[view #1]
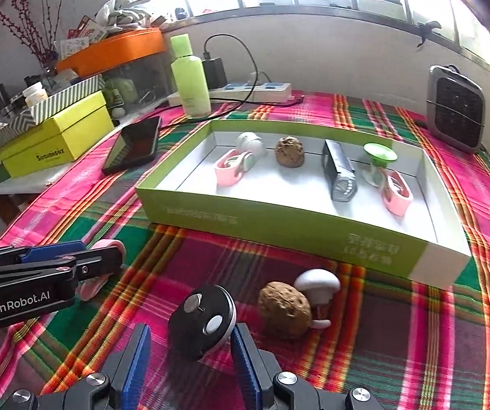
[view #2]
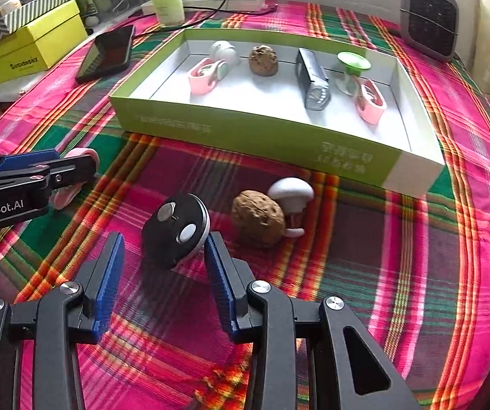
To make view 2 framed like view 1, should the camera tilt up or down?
Up
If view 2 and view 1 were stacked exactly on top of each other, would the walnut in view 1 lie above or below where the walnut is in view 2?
Below
